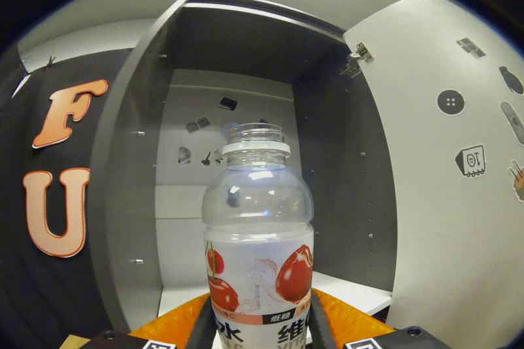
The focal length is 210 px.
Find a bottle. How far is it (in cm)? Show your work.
Position in the image: (257, 197)
Endpoints: (204, 250), (312, 250)
Apparent size = 312 − 204 = 108 px
Real size ≈ 5.4 cm
Distance = focal length × real size ÷ apparent size = 210 × 5.4 ÷ 108 = 10.5 cm
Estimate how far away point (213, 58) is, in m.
0.421
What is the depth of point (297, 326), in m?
0.098
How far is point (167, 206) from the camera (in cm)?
40.6
